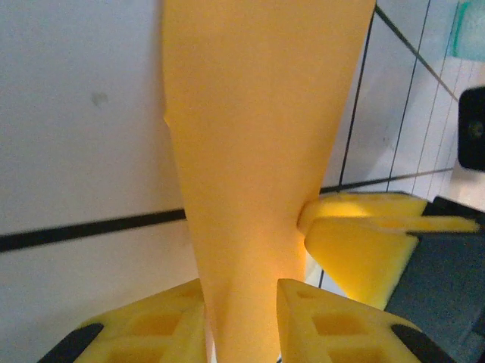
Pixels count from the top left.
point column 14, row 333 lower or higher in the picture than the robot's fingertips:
lower
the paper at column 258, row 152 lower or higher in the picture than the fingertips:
higher
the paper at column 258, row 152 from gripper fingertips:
0.05m
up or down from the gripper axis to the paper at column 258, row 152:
up
